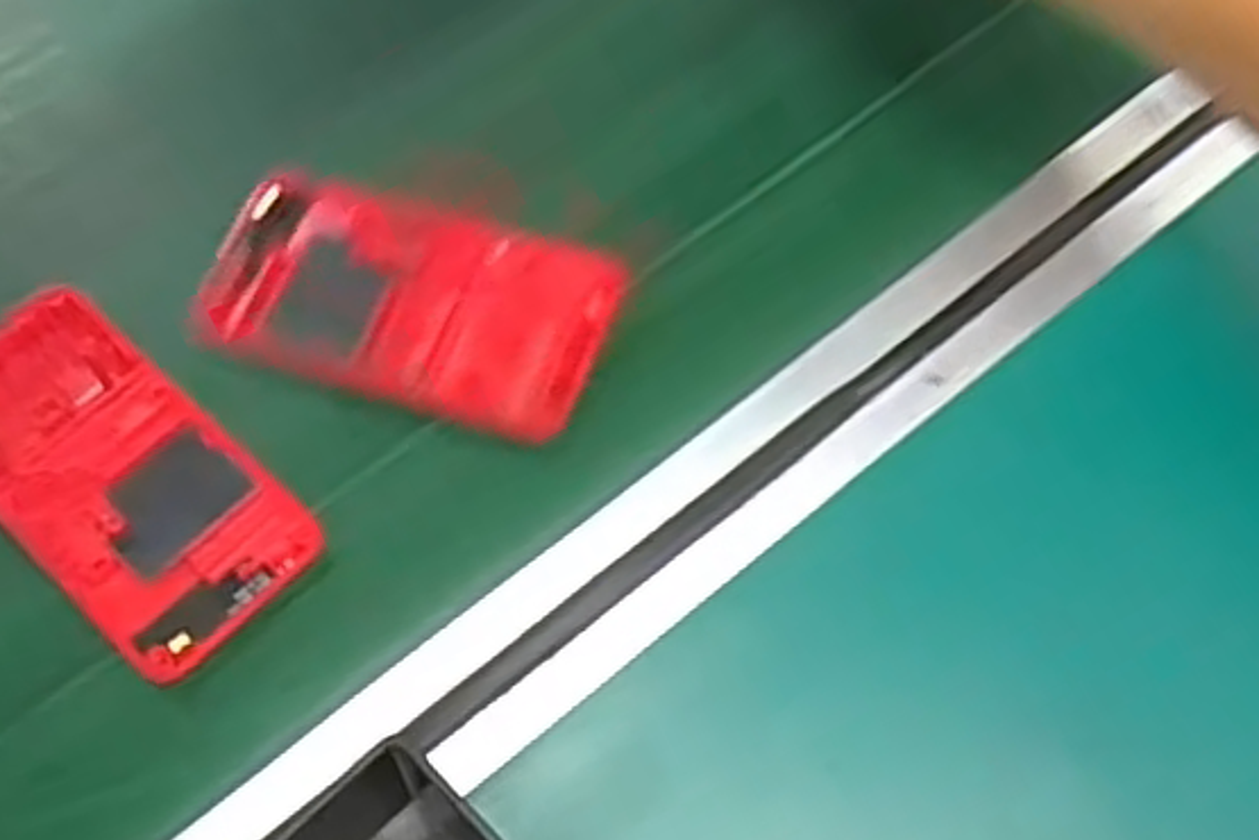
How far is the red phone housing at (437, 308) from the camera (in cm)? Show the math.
Edge pixels: (222, 243), (601, 355)
Actual size: about 11.9 cm
Size in the image = sqrt((601 - 222)^2 + (355 - 243)^2) = 395 px
Focal length: about 1330 px
Depth = focal length * actual size / size in the image = 1330 * 11.9 / 395 = 40.1 cm
